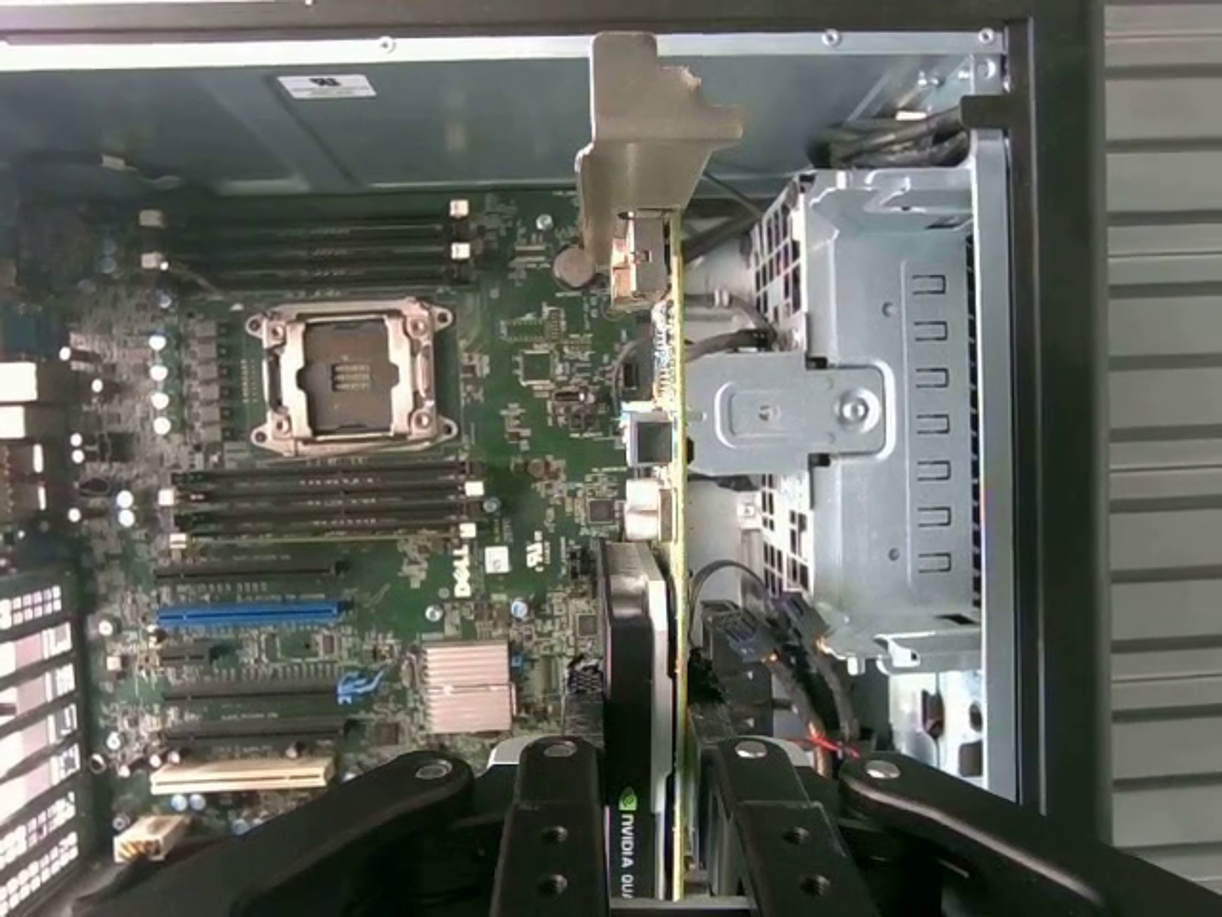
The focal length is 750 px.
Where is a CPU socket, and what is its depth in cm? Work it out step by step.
Position in the image: (350, 383)
Endpoints: (263, 382), (435, 373)
Span in the image = sqrt((435 - 263)^2 + (382 - 373)^2) = 172 px
True span ≈ 8.5 cm
Distance = focal length * true span / span in the image = 750 * 8.5 / 172 = 37.1 cm
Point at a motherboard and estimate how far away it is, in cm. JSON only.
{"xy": [340, 459], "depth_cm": 37.4}
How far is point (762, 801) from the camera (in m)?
0.09
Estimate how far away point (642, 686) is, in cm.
13.4
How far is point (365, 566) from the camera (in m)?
0.38
